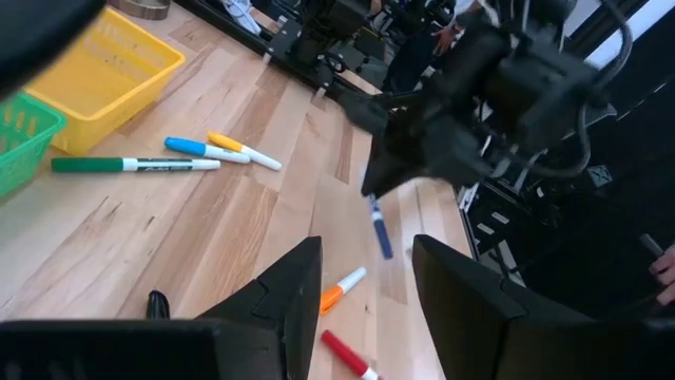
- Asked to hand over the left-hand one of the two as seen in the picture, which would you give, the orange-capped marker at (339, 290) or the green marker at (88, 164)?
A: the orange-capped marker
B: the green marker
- B
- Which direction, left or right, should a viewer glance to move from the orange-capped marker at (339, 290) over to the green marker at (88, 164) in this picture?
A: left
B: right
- A
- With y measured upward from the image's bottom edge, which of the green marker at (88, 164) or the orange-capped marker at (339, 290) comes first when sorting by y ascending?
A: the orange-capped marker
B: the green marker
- A
